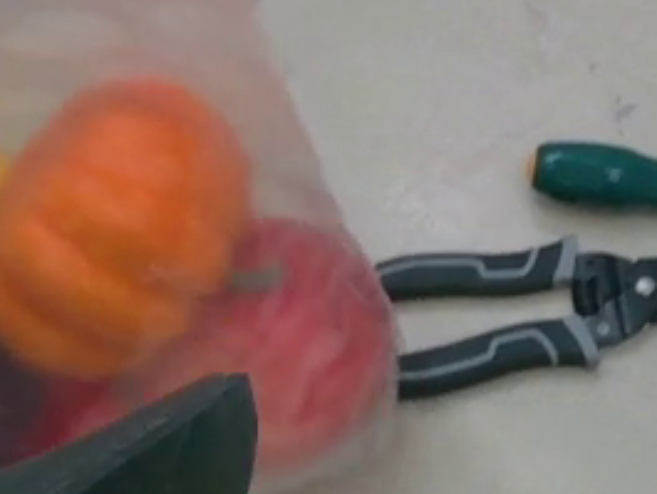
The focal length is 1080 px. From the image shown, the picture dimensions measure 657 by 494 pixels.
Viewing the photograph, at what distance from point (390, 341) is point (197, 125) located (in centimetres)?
10.1

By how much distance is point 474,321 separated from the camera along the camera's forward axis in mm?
429

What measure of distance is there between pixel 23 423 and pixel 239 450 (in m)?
0.170

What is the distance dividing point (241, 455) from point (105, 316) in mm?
145

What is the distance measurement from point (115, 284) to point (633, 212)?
0.236 metres

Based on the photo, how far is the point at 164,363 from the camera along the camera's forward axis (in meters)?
0.304

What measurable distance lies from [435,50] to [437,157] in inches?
2.28

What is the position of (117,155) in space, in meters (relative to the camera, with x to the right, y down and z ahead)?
(-0.049, -0.023, 0.277)

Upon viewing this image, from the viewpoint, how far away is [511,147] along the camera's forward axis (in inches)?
18.28

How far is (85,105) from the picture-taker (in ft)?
0.897

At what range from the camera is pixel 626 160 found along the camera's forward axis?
42.6 cm

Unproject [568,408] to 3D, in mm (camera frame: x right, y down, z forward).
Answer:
(91, 61, 408)

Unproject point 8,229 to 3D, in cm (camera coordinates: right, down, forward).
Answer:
(-7.3, -0.5, 27.9)

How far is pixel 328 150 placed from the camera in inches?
18.88

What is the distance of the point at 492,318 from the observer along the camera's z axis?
1.405ft

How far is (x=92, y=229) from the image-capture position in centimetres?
27.8

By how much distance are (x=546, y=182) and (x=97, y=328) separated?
0.206 m

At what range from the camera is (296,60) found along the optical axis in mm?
505
